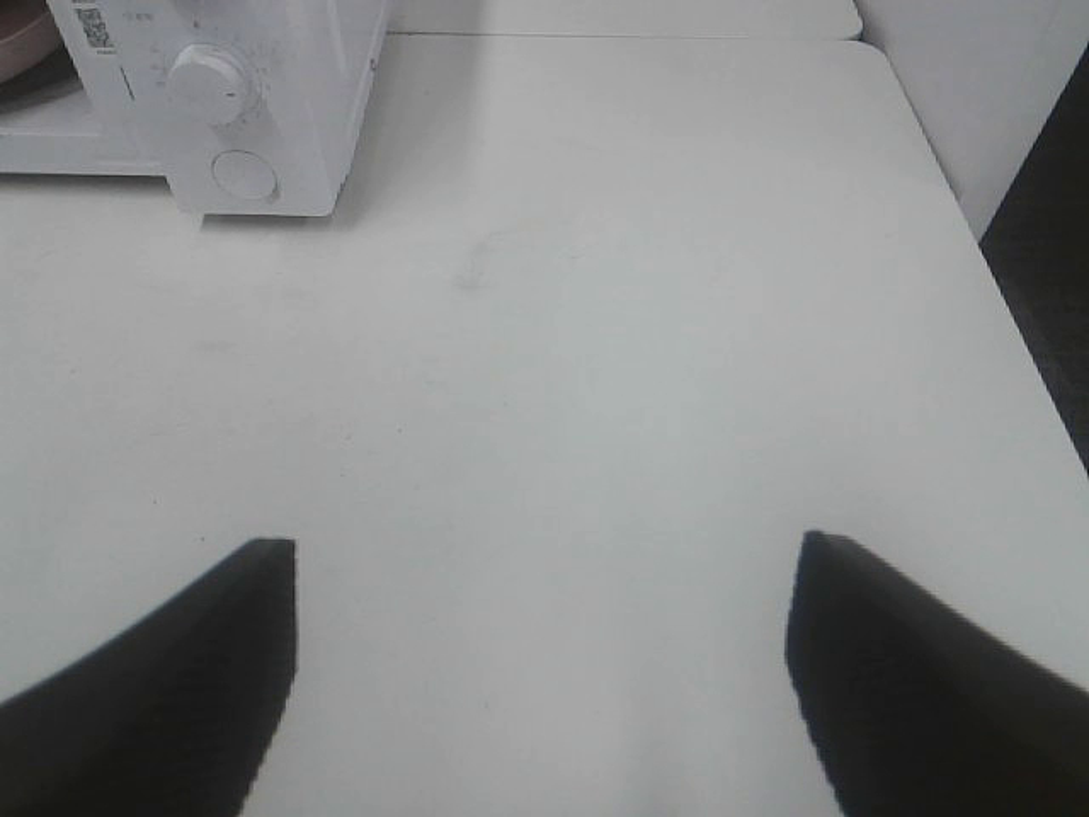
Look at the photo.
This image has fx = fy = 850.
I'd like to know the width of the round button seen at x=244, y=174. 3cm
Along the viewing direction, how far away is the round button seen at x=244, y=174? 49cm
